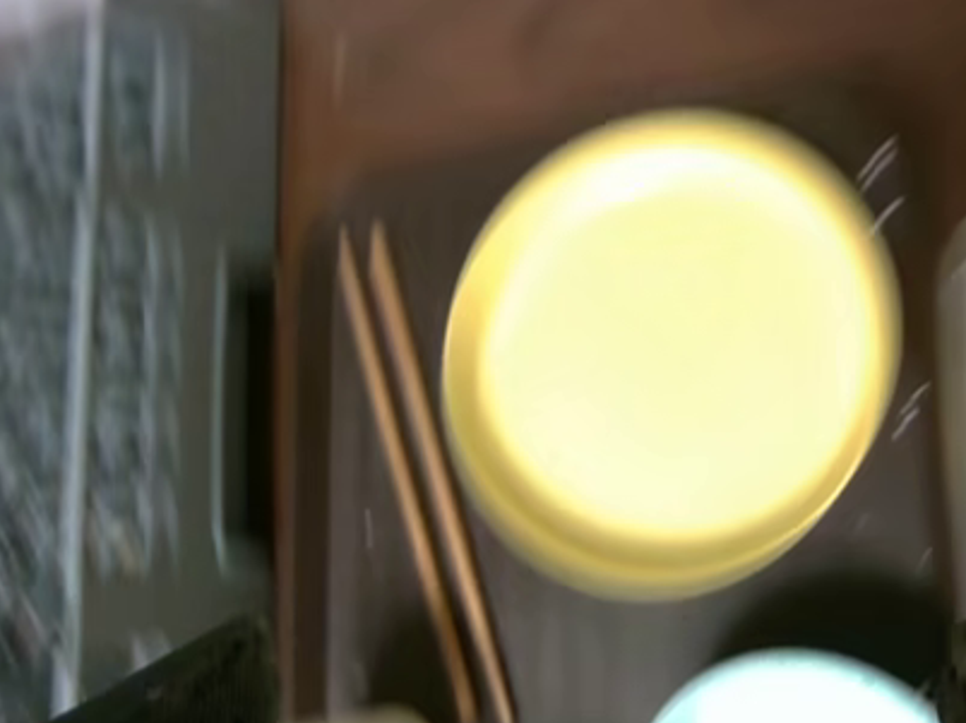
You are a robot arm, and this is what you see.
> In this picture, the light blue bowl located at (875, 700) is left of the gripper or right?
right
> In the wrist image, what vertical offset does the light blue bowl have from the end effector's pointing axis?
down 143mm
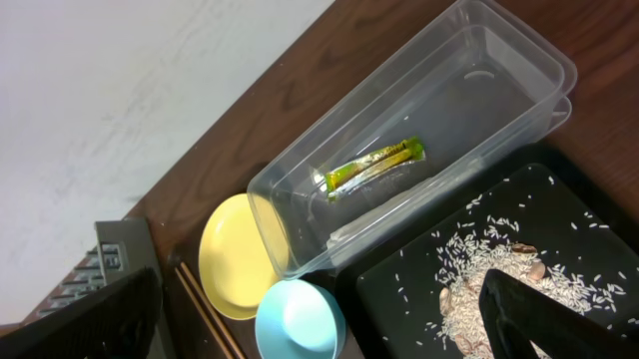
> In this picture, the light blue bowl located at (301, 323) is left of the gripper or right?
left
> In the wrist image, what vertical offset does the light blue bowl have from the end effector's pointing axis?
down 281mm
